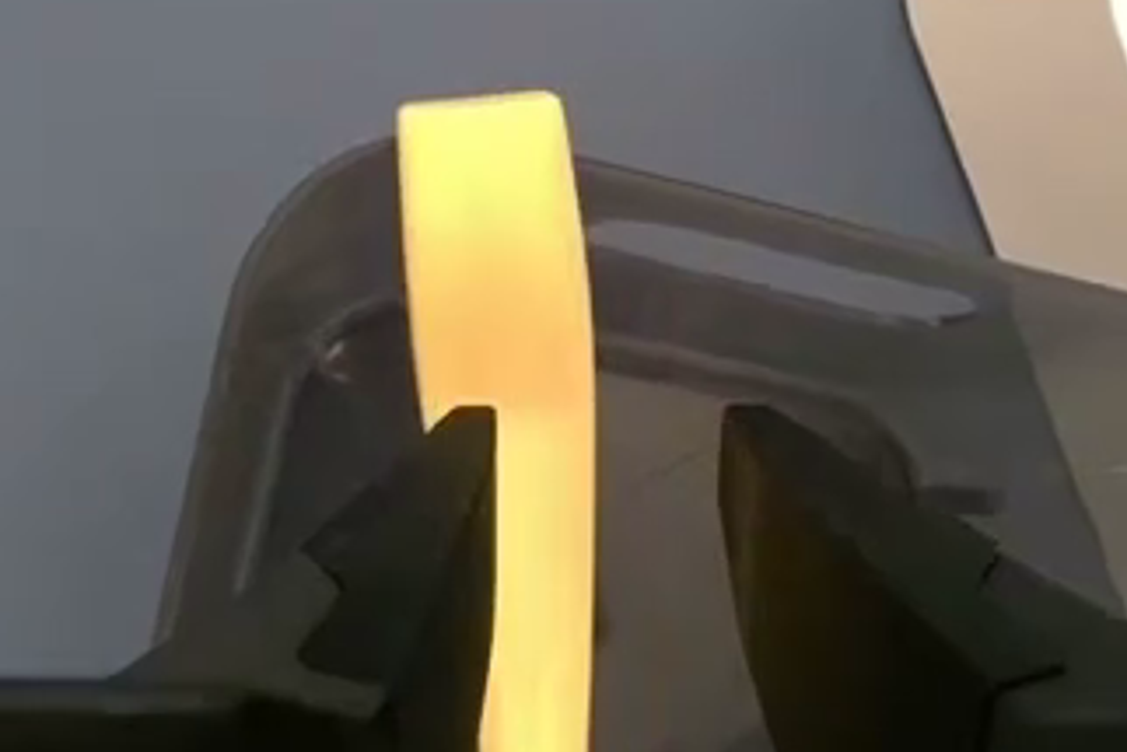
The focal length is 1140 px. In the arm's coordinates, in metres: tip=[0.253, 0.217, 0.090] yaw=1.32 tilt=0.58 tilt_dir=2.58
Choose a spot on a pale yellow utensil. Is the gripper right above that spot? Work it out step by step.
Pale yellow utensil: pixel (509, 369)
Going straight down, the gripper lands at: (575, 453)
Offset right in the picture: about -0.007 m
Offset up in the picture: about 0.008 m
Picture right, in the arm's axes = (cos(yaw), sin(yaw)) = (cos(1.32), sin(1.32)) = (0.248, 0.969)
Picture up, in the arm's axes = (-sin(yaw), cos(yaw)) = (-0.969, 0.248)
Move = offset right * picture right + offset up * picture up = -0.007 * (0.248, 0.969) + 0.008 * (-0.969, 0.248) = (-0.009, -0.005) m
Target = tip + move = (0.253, 0.217) + (-0.009, -0.005) = (0.244, 0.212) m
Distance to move = sqrt((-0.009)^2 + (-0.005)^2) = 0.010 m
Lined up (within 0.02 m)? 0.010 < 0.02, so yes
